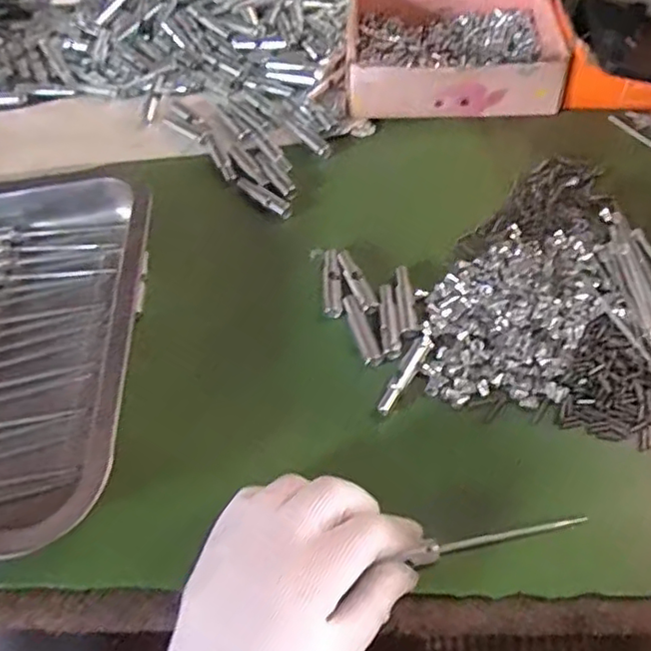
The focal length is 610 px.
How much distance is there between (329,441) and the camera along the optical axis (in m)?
0.373

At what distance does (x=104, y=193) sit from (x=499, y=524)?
13.55 inches

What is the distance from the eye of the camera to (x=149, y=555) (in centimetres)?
35.3

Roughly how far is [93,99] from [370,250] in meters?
0.300

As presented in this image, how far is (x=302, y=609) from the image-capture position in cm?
27.7

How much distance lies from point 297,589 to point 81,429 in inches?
7.03

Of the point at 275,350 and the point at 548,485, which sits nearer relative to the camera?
the point at 548,485

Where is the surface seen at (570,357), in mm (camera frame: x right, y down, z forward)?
(150, 19, 365)

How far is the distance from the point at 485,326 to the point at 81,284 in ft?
0.924

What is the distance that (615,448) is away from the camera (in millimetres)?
345

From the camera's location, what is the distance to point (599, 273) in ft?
1.296

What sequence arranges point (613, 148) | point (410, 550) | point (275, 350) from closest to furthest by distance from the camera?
point (410, 550) < point (275, 350) < point (613, 148)

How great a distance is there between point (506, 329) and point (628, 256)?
10.7cm

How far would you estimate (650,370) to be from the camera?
0.357m

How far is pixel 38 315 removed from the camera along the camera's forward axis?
442 mm

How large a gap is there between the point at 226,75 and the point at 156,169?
0.418ft

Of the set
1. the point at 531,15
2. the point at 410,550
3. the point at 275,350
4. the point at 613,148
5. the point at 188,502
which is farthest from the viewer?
the point at 531,15

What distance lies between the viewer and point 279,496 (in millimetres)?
315

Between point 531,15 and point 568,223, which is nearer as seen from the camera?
point 568,223

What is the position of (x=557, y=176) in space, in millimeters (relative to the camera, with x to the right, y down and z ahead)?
(177, -113, 440)

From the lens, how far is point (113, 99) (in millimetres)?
551

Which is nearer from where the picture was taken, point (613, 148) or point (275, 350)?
point (275, 350)

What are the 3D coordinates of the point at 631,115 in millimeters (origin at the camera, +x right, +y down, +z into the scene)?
(251, -172, 462)
